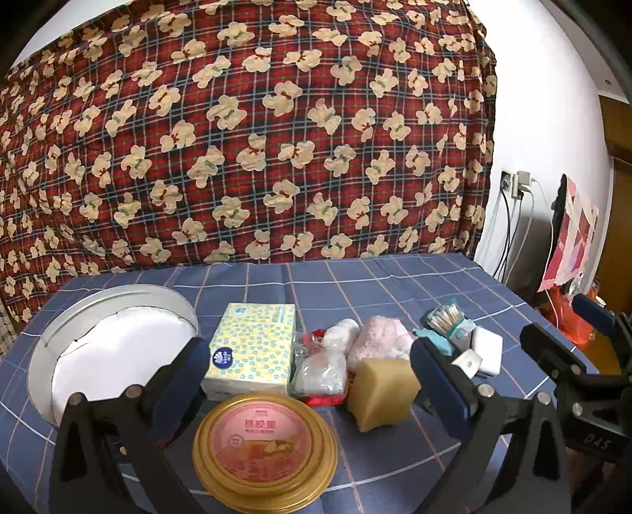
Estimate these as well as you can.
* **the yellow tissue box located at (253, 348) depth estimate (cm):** 23.5
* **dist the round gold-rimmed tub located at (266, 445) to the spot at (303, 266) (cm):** 41.9
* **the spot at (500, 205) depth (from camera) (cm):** 63.2
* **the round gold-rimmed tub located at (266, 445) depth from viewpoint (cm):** 14.5
